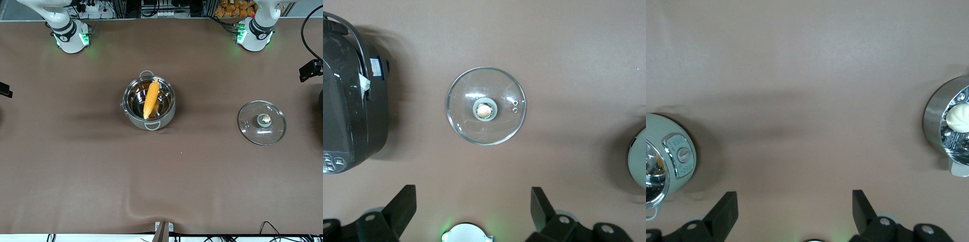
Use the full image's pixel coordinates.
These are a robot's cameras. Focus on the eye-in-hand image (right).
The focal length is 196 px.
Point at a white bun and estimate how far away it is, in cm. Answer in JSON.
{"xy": [959, 117], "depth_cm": 51.7}
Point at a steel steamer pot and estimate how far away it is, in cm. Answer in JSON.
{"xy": [934, 121], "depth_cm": 50.6}
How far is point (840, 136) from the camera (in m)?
0.576
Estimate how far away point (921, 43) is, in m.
0.503
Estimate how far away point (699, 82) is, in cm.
54.6
